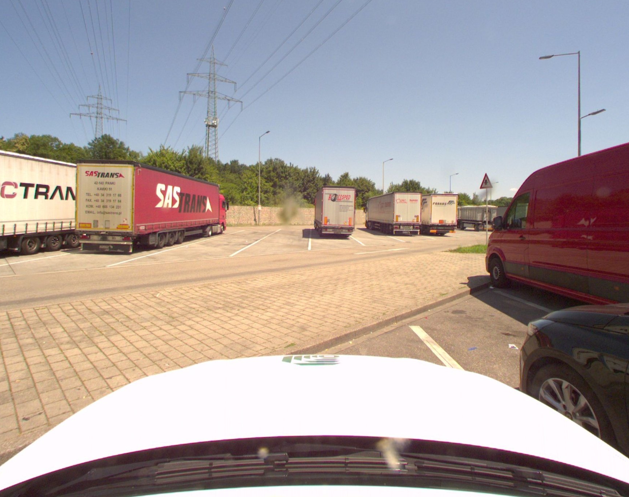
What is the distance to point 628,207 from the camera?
4521 mm

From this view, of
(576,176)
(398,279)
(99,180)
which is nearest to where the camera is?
(576,176)

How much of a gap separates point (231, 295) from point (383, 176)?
213 feet

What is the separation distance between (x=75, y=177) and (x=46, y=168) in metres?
1.82

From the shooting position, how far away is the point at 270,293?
6853 millimetres

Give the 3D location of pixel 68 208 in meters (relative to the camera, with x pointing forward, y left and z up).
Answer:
(16.34, 11.71, 1.89)

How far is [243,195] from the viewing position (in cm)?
4982

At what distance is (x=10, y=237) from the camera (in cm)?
1393

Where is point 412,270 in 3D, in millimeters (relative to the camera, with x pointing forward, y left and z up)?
(9989, -2728, -578)

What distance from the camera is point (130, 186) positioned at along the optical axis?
1439 centimetres

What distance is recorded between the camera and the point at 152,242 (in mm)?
16705

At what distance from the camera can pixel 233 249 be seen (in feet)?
60.4

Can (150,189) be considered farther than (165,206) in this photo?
No

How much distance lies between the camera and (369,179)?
7308cm

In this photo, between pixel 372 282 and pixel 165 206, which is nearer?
pixel 372 282

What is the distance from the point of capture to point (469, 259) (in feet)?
41.3

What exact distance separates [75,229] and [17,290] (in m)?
7.94

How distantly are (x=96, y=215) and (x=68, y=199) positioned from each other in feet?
9.48

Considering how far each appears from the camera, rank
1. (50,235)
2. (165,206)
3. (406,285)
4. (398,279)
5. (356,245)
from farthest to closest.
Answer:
(356,245)
(165,206)
(50,235)
(398,279)
(406,285)

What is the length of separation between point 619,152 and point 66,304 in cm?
847

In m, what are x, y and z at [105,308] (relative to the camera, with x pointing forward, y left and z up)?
(5.60, 3.33, -0.93)

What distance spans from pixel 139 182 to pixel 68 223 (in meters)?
4.53

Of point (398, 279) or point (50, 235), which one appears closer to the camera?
point (398, 279)
